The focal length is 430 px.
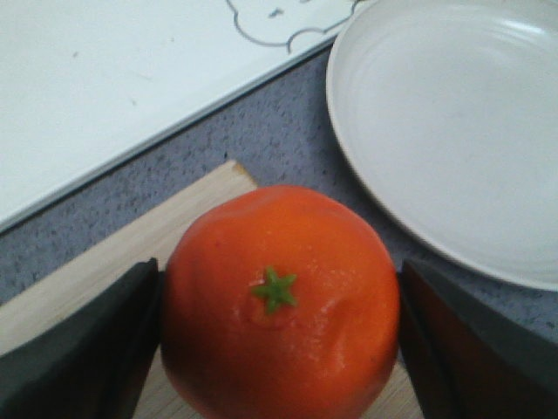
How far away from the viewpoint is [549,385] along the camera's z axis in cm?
6.1

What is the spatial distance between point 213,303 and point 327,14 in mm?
241

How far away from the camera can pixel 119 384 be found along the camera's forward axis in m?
0.089

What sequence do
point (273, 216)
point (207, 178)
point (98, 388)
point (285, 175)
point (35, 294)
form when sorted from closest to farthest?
point (98, 388) < point (273, 216) < point (35, 294) < point (207, 178) < point (285, 175)

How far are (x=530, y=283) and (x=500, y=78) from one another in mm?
145

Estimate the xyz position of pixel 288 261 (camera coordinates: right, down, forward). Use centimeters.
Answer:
(0.2, 1.5, 9.2)

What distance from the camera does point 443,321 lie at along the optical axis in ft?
0.290

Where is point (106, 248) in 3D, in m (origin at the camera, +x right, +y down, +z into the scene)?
(-0.072, 0.024, 0.180)

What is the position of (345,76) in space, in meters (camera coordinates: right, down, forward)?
(0.037, -0.064, 0.241)

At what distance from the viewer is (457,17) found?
26.8 cm

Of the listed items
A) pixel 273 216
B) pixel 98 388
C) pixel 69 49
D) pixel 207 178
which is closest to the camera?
pixel 98 388

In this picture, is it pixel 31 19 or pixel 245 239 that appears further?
pixel 31 19

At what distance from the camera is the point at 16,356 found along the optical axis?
0.068m

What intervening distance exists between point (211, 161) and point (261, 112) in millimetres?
43

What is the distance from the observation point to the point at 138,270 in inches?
4.05

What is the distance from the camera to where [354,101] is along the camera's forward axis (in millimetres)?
242

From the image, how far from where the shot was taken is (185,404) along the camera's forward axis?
6.10 inches

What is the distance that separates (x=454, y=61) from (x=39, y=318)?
0.860 ft

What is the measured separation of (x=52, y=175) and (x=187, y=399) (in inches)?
5.81

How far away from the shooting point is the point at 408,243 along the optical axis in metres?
0.208

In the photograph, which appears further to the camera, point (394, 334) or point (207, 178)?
point (207, 178)

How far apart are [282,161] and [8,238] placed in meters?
0.132

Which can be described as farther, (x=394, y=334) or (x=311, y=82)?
(x=311, y=82)
